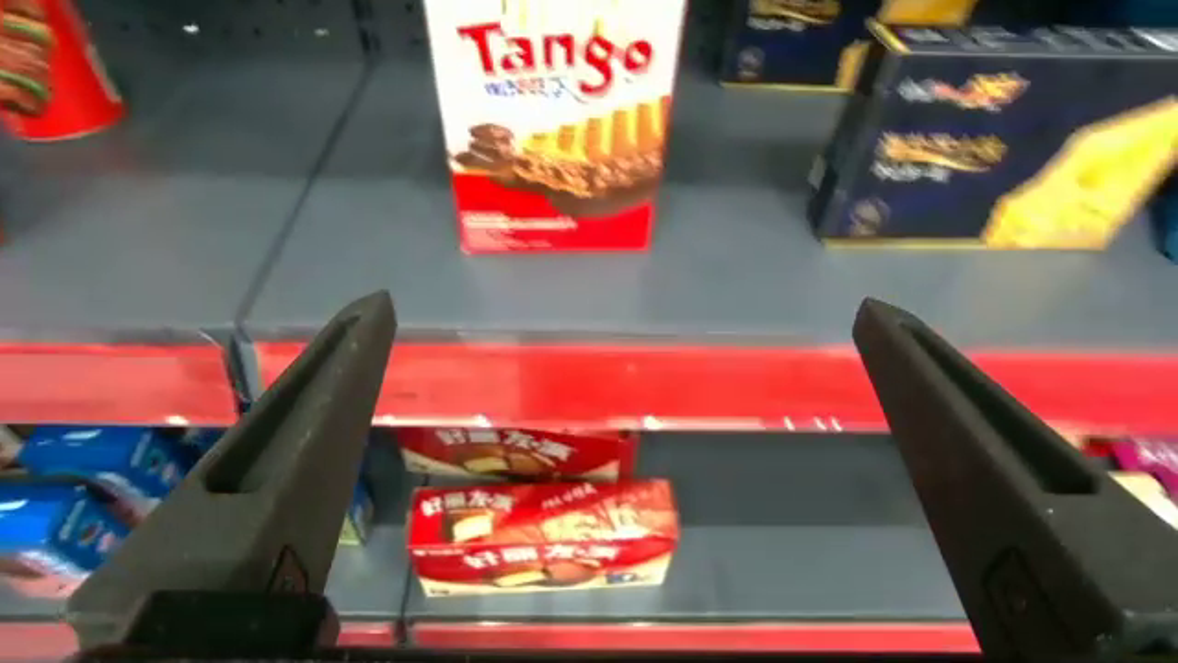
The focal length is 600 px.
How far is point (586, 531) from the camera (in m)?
0.533
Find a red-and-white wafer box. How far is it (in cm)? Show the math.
Pixel: (551, 120)
Edges: (442, 127), (669, 127)
Size in pixels = 669 - 442 = 227 px
Physical size ≈ 10.1 cm
Distance = focal length × physical size / size in pixels = 600 × 10.1 / 227 = 26.7 cm
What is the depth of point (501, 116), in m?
0.265
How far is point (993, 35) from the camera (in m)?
0.274
